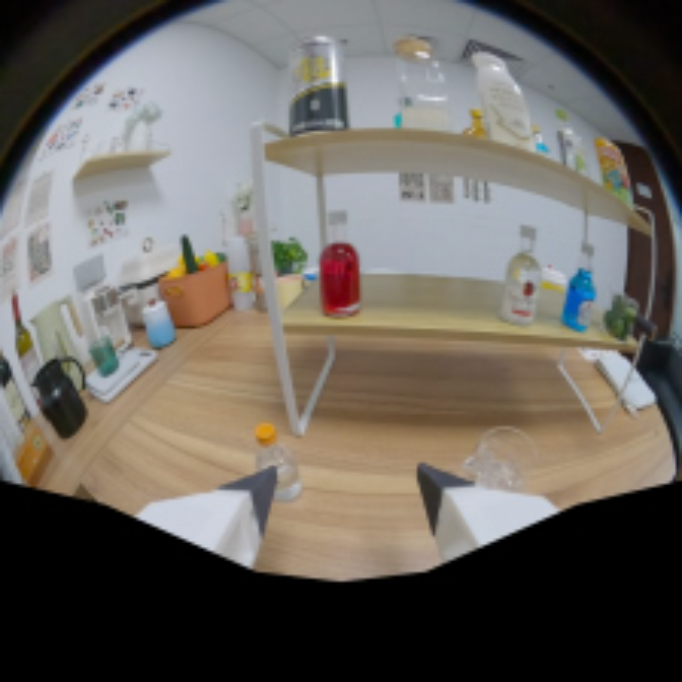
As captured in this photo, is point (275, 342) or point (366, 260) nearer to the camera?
point (275, 342)

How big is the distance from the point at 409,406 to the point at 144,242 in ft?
2.931

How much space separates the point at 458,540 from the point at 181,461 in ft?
1.113

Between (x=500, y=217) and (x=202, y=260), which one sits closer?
(x=202, y=260)

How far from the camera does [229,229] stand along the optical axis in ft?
4.219

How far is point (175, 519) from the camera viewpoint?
6.0 centimetres

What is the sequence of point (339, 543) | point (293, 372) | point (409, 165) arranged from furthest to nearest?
point (293, 372), point (409, 165), point (339, 543)

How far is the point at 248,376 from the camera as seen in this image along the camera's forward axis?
17.87 inches

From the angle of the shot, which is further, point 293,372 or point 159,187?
point 159,187

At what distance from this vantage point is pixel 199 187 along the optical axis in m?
0.979

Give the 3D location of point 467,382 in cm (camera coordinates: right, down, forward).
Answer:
(21.0, 6.5, 40.5)

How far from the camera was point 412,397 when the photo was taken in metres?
0.383

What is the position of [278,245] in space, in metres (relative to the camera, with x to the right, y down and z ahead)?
(-0.344, -0.538, 1.368)

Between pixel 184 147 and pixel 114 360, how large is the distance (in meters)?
1.018

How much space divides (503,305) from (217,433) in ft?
1.263

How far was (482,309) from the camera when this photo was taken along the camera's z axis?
0.858 feet

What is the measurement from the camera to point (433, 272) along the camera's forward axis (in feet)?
6.381

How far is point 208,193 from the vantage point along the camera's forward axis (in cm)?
105.4

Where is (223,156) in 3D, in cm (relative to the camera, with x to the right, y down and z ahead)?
(-64.4, -102.3, 107.9)

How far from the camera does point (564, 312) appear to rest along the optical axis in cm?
21.8

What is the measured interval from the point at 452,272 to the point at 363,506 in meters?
2.015

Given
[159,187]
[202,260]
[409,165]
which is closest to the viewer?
[409,165]

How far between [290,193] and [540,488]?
2.219 m
